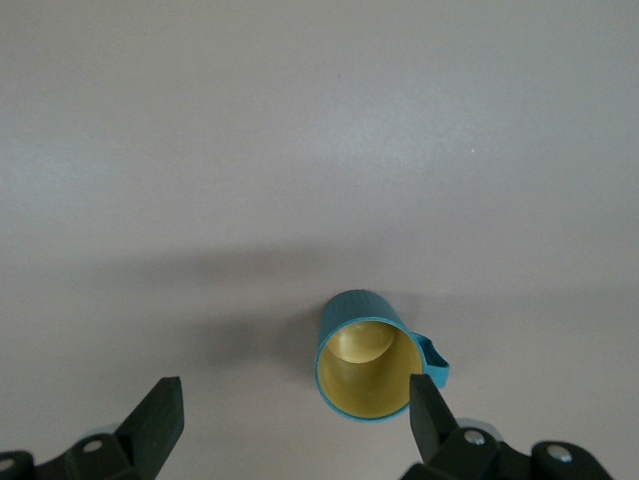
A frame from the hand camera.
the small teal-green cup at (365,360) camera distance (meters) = 0.373
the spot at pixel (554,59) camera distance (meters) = 0.338
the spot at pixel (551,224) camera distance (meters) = 0.356
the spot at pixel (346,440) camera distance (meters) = 0.388
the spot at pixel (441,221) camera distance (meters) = 0.358
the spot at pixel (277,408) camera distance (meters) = 0.385
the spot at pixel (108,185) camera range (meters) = 0.359
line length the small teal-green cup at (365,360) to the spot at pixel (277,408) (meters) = 0.102
